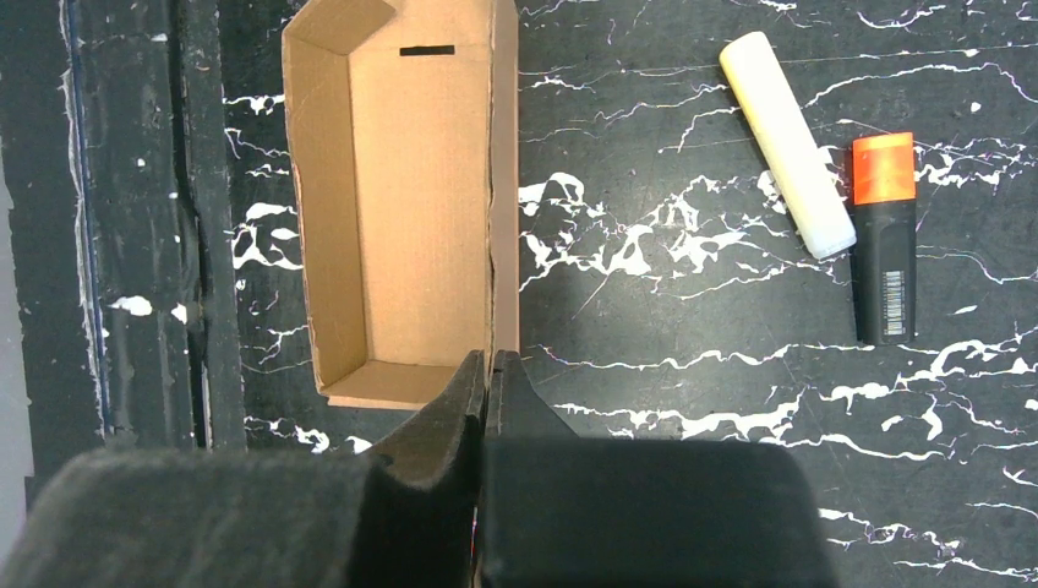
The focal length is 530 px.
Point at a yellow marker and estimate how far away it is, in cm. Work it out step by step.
Pixel: (750, 66)
Edge pixels: (738, 40), (838, 253)
Apparent span = sqrt((838 - 738)^2 + (253 - 40)^2) = 235 px
Actual span ≈ 11.8 cm
Depth = focal length * actual span / apparent span = 530 * 11.8 / 235 = 26.6 cm
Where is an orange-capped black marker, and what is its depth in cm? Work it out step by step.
Pixel: (884, 156)
Edge pixels: (883, 136), (885, 343)
Apparent span = sqrt((885 - 883)^2 + (343 - 136)^2) = 207 px
Actual span ≈ 10.3 cm
Depth = focal length * actual span / apparent span = 530 * 10.3 / 207 = 26.4 cm
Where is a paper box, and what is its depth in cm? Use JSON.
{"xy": [402, 88], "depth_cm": 28.1}
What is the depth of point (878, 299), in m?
0.267
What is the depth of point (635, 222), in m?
0.292
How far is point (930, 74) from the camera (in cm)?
26.6
